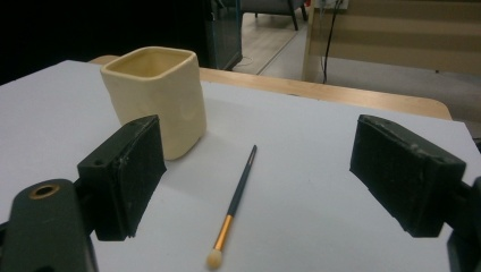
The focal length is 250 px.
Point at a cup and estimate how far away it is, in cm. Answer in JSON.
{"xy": [166, 87], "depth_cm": 24.2}
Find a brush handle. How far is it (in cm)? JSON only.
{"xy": [237, 195], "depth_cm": 25.1}
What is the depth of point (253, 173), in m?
0.279
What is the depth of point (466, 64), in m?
1.210
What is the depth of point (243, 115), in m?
0.379
